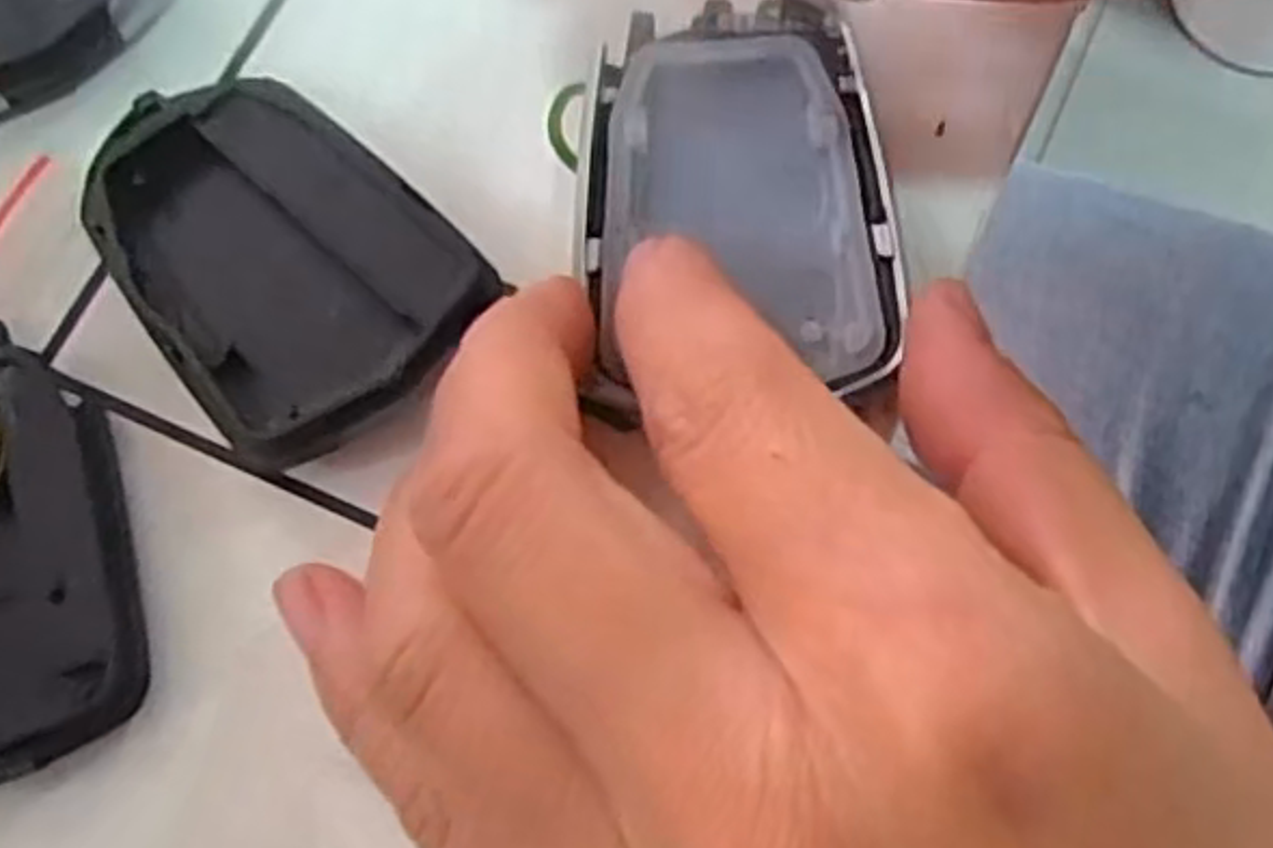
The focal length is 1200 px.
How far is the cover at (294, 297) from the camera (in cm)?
15.7
